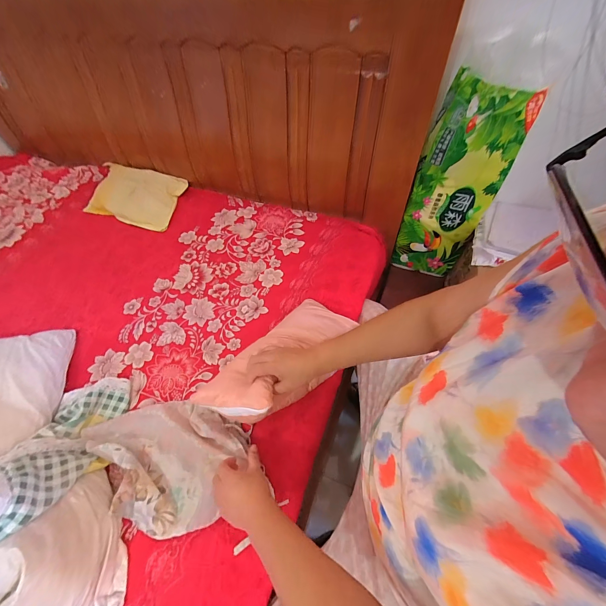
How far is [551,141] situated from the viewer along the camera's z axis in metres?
0.653

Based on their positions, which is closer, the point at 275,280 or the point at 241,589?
the point at 241,589

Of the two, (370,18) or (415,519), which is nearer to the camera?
(415,519)

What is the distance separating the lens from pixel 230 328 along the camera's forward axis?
755 millimetres

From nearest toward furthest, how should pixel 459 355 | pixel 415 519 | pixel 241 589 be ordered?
1. pixel 415 519
2. pixel 459 355
3. pixel 241 589

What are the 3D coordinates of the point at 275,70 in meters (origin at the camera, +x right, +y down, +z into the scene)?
(-0.067, -0.570, 0.687)

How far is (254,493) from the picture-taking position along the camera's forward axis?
44.2 cm

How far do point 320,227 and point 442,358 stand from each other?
0.698 metres

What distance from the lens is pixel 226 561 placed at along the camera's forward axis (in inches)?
19.36

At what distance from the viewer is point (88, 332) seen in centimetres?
77.3

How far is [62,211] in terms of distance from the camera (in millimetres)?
1064

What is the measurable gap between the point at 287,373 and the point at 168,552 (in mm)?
391

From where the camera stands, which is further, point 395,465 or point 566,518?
point 395,465

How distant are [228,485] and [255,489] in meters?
0.048

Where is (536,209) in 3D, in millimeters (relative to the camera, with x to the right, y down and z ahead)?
(616, -245, 740)

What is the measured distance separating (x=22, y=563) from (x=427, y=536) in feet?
1.849

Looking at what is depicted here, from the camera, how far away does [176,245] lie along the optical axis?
940 mm

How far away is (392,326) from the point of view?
18.41 inches

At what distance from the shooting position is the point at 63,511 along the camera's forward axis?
474mm

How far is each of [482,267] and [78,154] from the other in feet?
5.072

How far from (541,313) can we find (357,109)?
72.3 centimetres

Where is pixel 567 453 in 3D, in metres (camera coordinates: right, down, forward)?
(0.174, 0.099, 0.185)

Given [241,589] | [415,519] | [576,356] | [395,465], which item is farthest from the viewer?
[241,589]
